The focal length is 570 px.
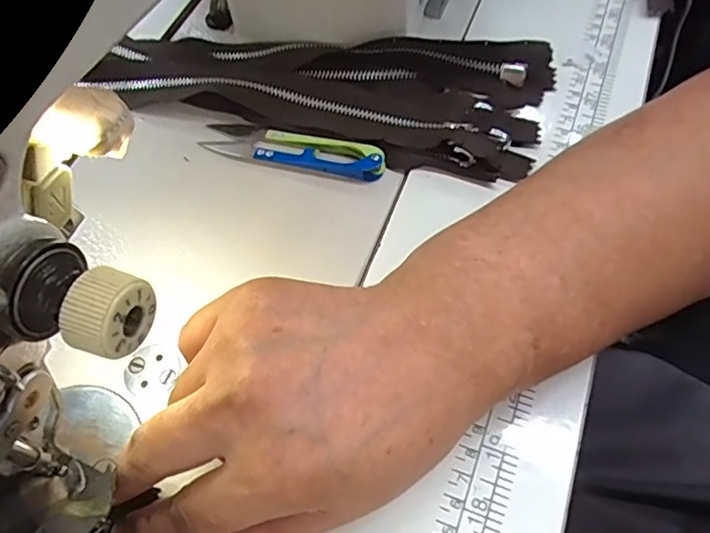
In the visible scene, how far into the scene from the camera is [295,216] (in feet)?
0.970

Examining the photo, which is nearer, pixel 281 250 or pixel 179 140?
pixel 281 250

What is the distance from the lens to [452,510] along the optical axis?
0.217 metres

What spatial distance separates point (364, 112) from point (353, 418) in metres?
0.189

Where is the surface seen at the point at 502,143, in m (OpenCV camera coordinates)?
(0.077, -0.064, 0.297)

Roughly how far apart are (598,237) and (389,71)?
17.4 cm

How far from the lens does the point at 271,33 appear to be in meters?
0.355

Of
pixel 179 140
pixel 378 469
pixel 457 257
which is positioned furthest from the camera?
pixel 179 140

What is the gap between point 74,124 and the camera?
0.160 meters

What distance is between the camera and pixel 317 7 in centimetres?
33.7

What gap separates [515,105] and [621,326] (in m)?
0.147

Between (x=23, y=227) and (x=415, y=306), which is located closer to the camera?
(x=23, y=227)

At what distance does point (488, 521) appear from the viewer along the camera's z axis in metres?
0.215

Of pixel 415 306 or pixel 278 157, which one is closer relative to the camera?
pixel 415 306

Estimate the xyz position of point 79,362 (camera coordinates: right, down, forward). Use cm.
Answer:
(-12.3, 4.3, 25.7)

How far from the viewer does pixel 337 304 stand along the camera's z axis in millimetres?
203

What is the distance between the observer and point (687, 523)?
34.9 cm

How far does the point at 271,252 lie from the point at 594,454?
0.824ft

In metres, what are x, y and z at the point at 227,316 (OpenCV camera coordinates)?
(-0.043, 0.017, 0.194)

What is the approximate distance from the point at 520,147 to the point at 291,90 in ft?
0.425

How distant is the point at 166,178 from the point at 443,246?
0.171m

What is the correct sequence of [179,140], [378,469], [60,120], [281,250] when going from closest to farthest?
[60,120], [378,469], [281,250], [179,140]

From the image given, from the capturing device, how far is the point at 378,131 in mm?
308
